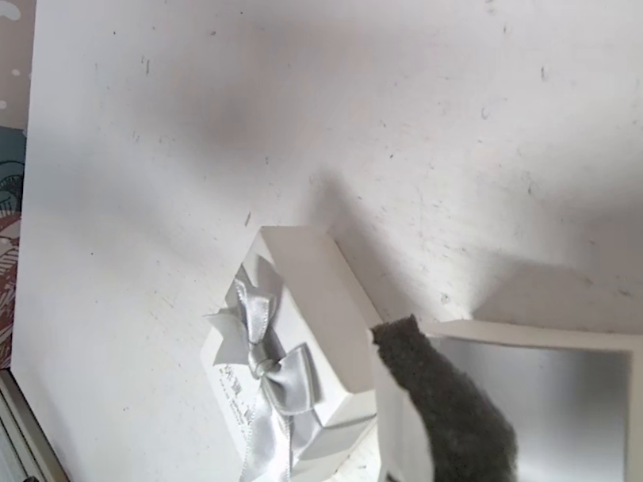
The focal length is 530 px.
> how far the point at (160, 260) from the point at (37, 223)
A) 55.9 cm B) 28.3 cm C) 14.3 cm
B
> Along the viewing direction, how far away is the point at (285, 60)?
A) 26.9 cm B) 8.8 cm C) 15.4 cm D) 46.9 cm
A
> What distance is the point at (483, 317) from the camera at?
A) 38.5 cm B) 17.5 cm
B
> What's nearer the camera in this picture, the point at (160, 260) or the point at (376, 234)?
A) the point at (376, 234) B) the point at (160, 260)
A
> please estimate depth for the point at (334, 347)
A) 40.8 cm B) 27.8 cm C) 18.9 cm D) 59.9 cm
C
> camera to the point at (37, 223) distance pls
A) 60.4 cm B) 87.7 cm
A
